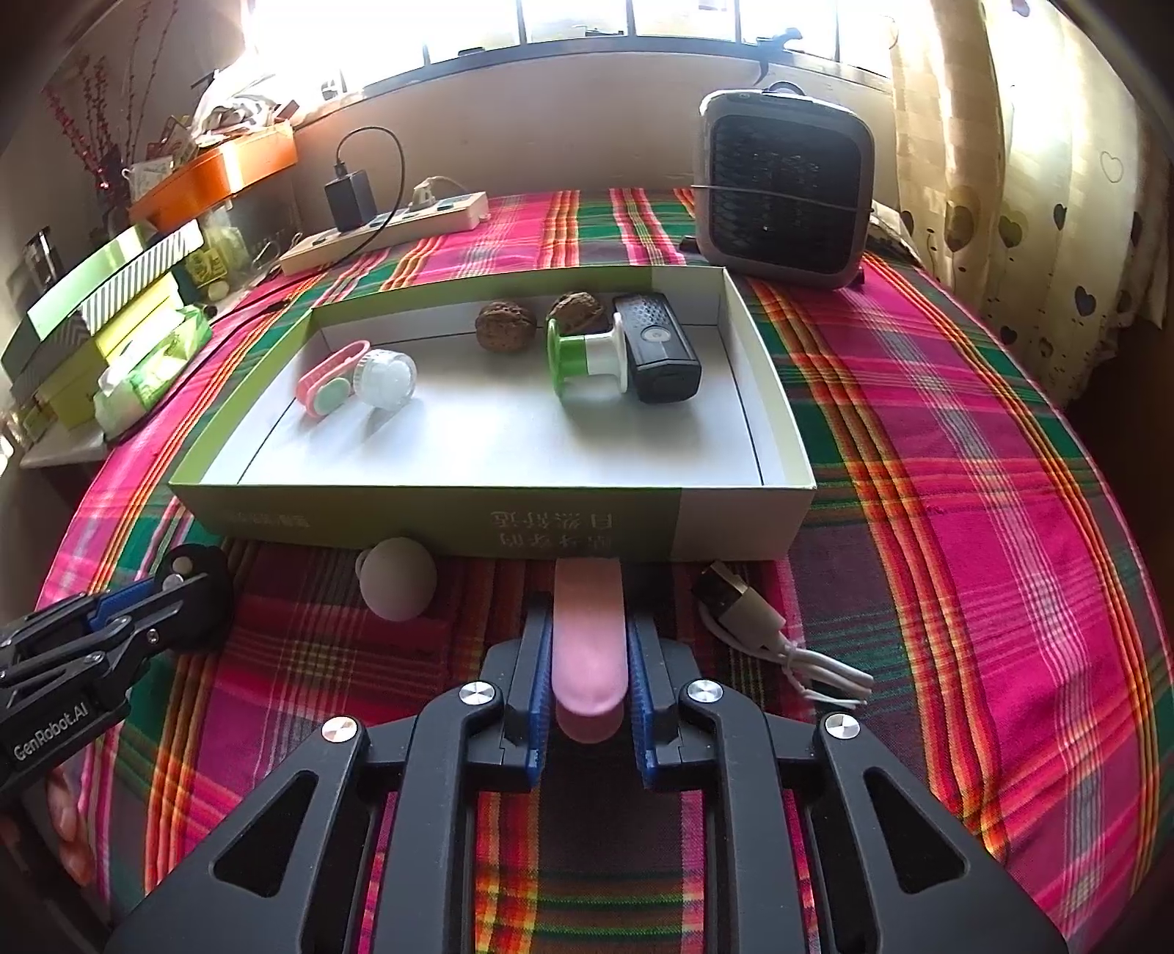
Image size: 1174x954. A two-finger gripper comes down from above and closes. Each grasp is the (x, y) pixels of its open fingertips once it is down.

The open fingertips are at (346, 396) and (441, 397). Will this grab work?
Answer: Yes

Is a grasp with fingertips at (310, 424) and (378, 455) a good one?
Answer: No

